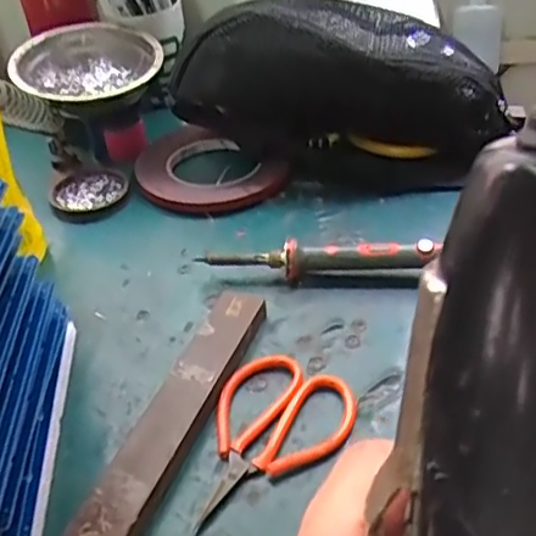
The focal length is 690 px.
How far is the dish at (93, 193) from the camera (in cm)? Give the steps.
Edges: (49, 196), (128, 191)
Actual size ≈ 6.7 cm
Size in the image = √((128 − 49)² + (196 − 191)²) = 79 px
Depth = focal length × actual size ÷ size in the image = 690 × 6.7 ÷ 79 = 58.5 cm
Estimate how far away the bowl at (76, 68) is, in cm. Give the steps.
Edges: (8, 76), (163, 50)
Actual size ≈ 14.1 cm
Size in the image = √((163 − 8)² + (76 − 50)²) = 157 px
Depth = focal length × actual size ÷ size in the image = 690 × 14.1 ÷ 157 = 62.0 cm
